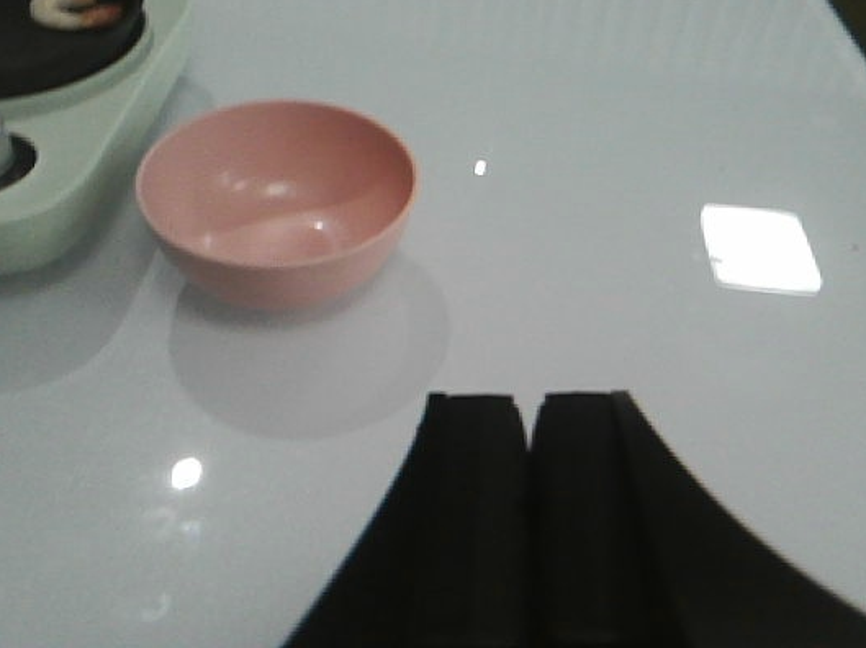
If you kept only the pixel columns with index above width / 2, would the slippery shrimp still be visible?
no
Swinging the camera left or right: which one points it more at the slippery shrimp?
left
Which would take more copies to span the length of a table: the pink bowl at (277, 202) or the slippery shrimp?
the slippery shrimp
